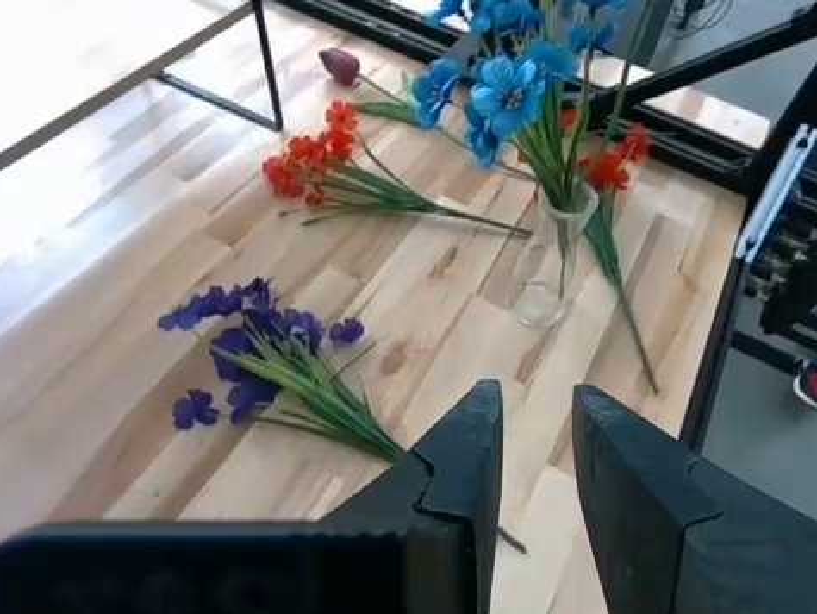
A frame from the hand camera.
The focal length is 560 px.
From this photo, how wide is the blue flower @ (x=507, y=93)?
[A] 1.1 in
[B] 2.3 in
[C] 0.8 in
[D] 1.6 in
[D] 1.6 in
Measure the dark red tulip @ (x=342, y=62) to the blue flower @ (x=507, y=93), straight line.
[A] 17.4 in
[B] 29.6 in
[A] 17.4 in
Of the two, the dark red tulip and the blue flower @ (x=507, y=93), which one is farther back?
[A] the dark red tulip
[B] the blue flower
[A] the dark red tulip
